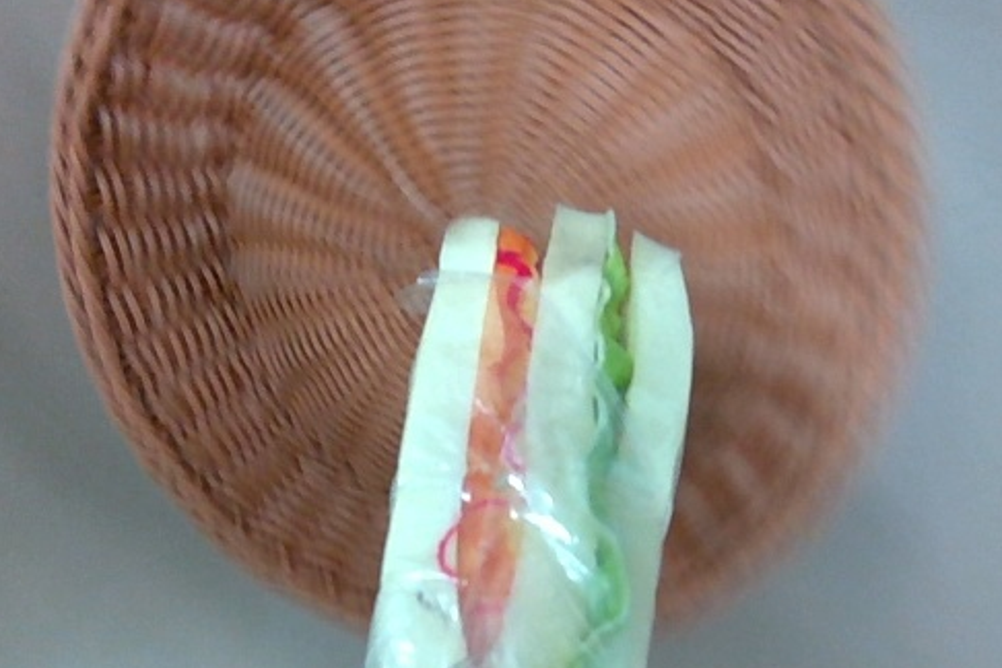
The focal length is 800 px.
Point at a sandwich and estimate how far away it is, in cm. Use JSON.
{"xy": [532, 557], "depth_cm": 10.9}
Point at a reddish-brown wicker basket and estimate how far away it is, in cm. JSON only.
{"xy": [231, 209], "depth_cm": 31.0}
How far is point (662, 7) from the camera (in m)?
0.267
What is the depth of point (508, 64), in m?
0.281
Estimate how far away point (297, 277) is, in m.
0.310
